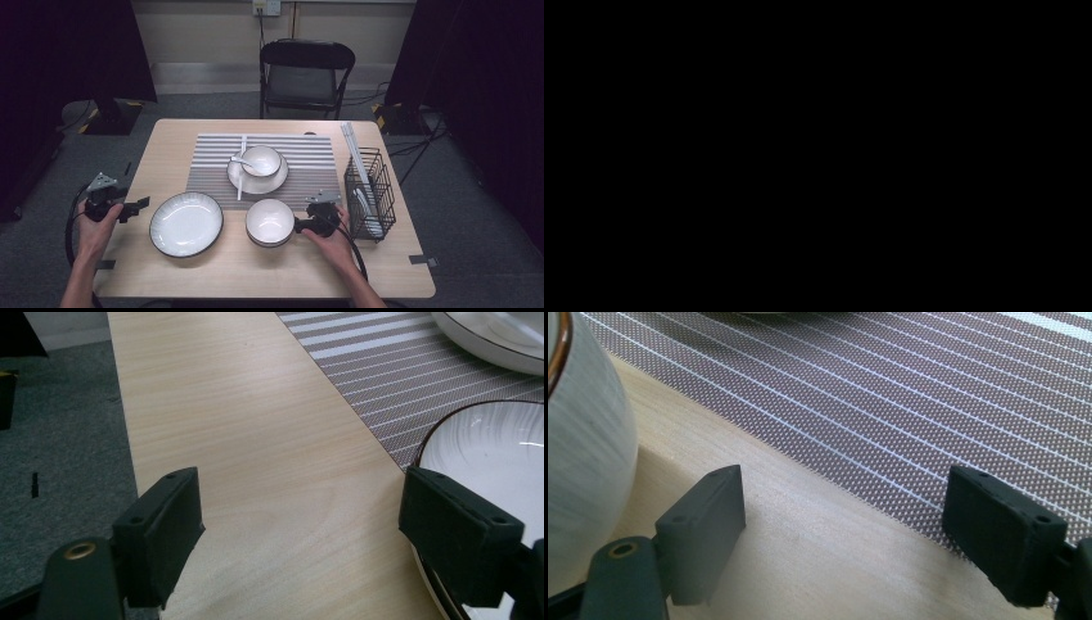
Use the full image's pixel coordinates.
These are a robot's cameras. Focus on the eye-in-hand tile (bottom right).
Can you measure the spot at [781, 579] to the spot at [1077, 429]?
Options: 54.6 centimeters | 28.1 centimeters | 7.5 centimeters | 14.5 centimeters
14.5 centimeters
Tell me the distance between the spot at [874, 452] and the spot at [683, 572].
Options: 13.7 centimeters | 8.4 centimeters
8.4 centimeters
At what distance from the camera does the spot at [1077, 429] appear?
Options: 2.9 centimeters | 12.6 centimeters | 6.0 centimeters
12.6 centimeters
Range to the spot at [745, 575]?
Options: 14.5 centimeters | 9.5 centimeters
9.5 centimeters
At what distance from the camera does the spot at [683, 572] appear?
Options: 2.6 centimeters | 4.0 centimeters | 6.1 centimeters | 1.7 centimeters
6.1 centimeters
Depth reading at the spot at [874, 452]?
Options: 11.9 centimeters | 6.3 centimeters
11.9 centimeters
